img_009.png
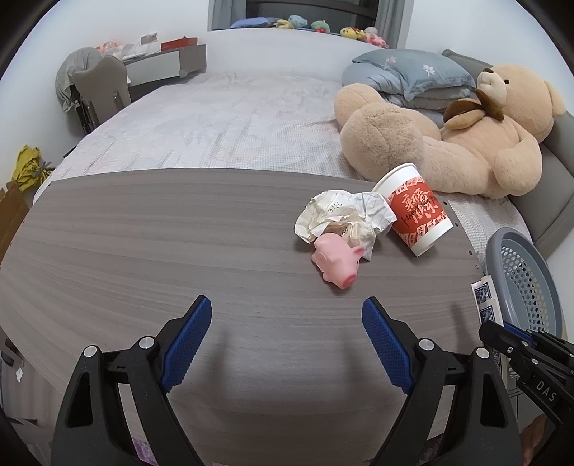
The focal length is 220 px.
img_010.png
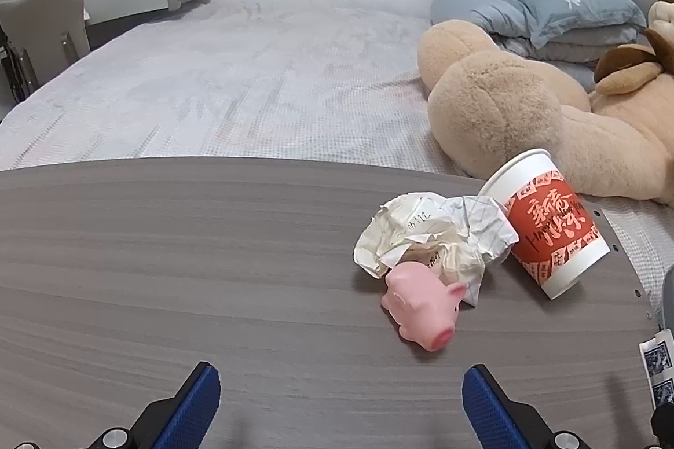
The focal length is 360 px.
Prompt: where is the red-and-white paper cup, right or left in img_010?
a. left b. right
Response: b.

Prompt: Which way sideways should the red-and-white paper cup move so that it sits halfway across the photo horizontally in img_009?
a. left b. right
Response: a.

